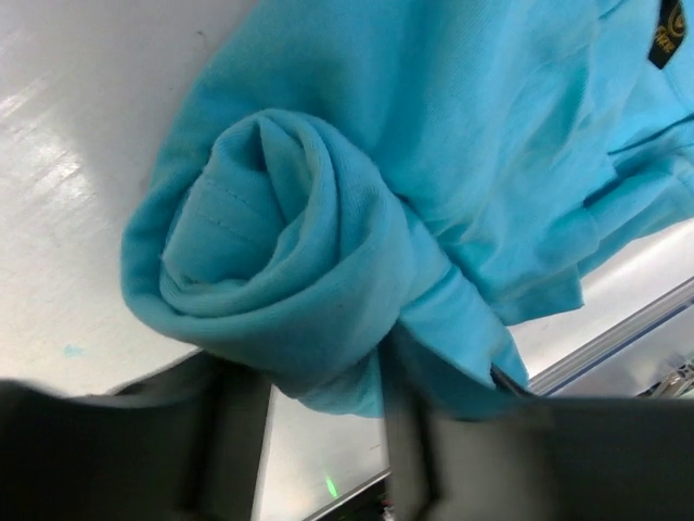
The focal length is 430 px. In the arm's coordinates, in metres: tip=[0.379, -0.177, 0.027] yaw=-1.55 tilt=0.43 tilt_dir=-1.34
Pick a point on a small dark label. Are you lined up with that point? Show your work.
Small dark label: at (670, 32)
Spot straight below the gripper: (328, 313)
Offset right in the image ≈ 0.126 m
Offset up in the image ≈ 0.074 m
Image right, in the arm's axes = (cos(yaw), sin(yaw)) = (cos(-1.55), sin(-1.55)) = (0.021, -1.000)
Image up, in the arm's axes = (-sin(yaw), cos(yaw)) = (1.000, 0.021)
Move = offset right × image right + offset up × image up = 0.126 × (0.021, -1.000) + 0.074 × (1.000, 0.021) = (0.077, -0.124) m
Target = tip + move = (0.379, -0.177) + (0.077, -0.124) = (0.456, -0.301) m
Length of the move = √(0.077² + (-0.124)²) = 0.146 m
Lined up (within 0.02 m)? 0.146 ≥ 0.02, so no
